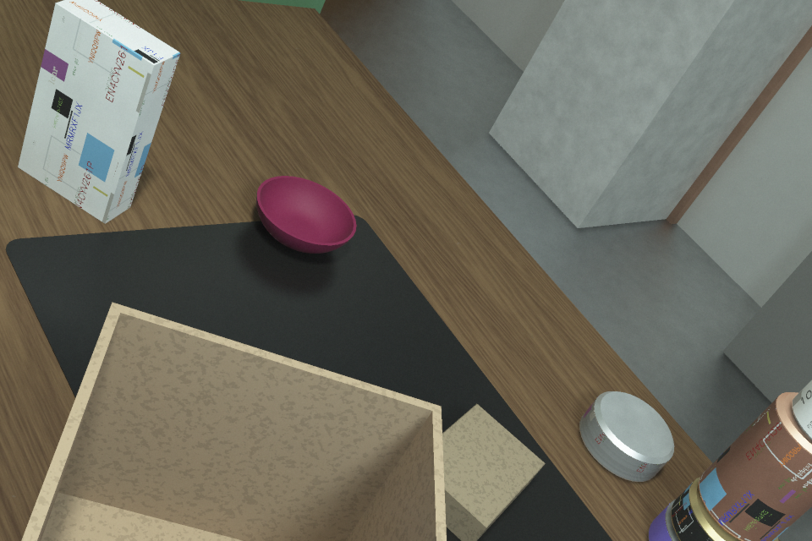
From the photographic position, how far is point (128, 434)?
1.893 ft

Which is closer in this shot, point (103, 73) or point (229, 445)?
point (229, 445)

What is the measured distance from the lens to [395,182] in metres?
1.085

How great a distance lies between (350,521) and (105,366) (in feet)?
0.644

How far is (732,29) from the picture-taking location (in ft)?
8.325

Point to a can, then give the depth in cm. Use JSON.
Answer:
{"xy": [626, 436], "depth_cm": 85.5}

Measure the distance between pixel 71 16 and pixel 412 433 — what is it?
16.94 inches

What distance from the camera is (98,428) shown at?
1.882 feet

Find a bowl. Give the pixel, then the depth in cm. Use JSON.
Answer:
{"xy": [304, 215], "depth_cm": 95.0}

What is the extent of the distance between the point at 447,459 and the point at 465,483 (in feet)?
0.079

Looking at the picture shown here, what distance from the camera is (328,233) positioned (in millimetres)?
941

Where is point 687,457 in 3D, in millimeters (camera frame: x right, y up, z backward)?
(276, -184, -930)

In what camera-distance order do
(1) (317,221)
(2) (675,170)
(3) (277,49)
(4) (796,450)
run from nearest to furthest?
(4) (796,450) < (1) (317,221) < (3) (277,49) < (2) (675,170)

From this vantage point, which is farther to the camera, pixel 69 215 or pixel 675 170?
pixel 675 170

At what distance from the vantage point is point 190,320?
0.780 meters

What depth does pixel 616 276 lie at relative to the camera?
2.769m

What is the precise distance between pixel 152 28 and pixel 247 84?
130 millimetres

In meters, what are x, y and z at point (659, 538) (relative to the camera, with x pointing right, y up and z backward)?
(0.213, -0.226, -0.799)

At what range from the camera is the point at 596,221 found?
2919 millimetres
